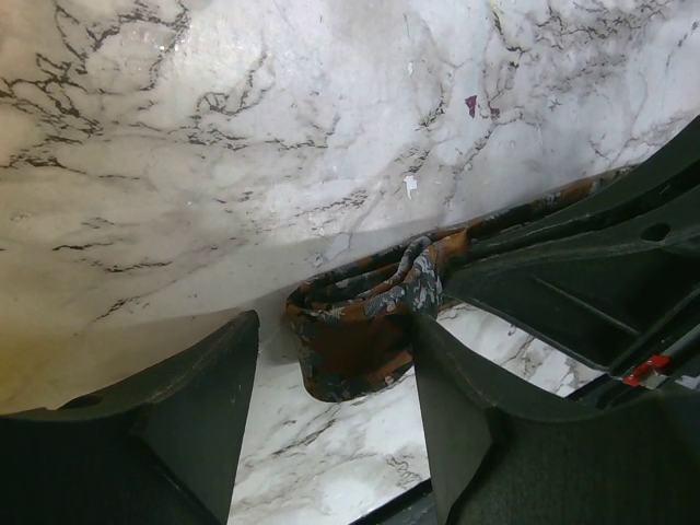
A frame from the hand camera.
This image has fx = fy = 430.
> distance from camera to the point at (106,270)?
120 millimetres
> distance from camera to the point at (634,194)?
165 millimetres
> distance from camera to the point at (82,104)?
106 millimetres
> distance from camera to the point at (109,365)?
128 millimetres
> distance from camera to the point at (70,391)?
124 millimetres
> distance from camera to the point at (22,292)?
110 millimetres
